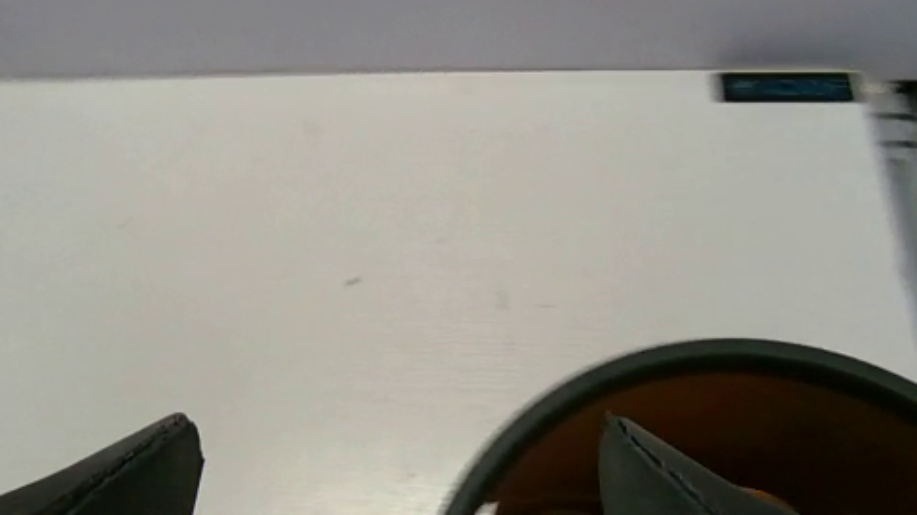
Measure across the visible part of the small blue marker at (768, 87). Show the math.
Real span ~ 10.2 cm
Opposite edges: (722, 87), (853, 87)
Span in the image = 853 - 722 = 131 px
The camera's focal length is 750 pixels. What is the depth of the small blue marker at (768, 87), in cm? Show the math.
Distance = focal length * real span / span in the image = 750 * 10.2 / 131 = 58.4 cm
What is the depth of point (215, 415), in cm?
52.1
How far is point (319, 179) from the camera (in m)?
0.608
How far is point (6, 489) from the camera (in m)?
0.513
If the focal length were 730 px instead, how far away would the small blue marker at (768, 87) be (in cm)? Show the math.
Distance = focal length * real span / span in the image = 730 * 10.2 / 131 = 56.8 cm
